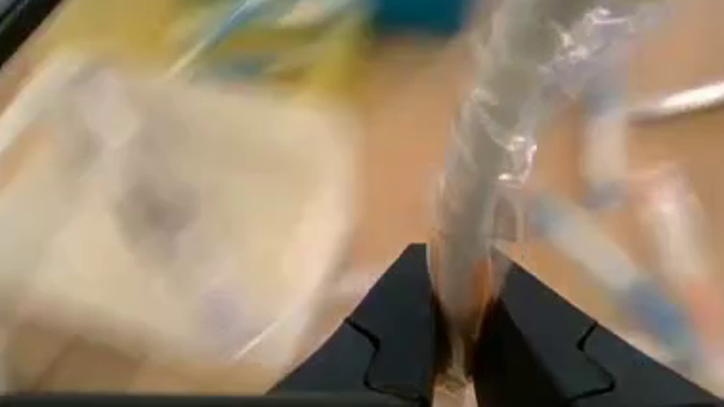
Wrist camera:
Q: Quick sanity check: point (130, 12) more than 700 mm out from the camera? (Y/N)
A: N
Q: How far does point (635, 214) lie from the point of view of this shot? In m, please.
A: 0.360 m.
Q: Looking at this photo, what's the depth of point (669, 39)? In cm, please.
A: 41.9 cm, roughly.
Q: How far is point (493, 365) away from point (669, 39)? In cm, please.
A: Looks like 41.6 cm.
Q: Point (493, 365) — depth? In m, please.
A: About 0.082 m from the camera.
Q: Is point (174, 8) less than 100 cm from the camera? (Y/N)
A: Y
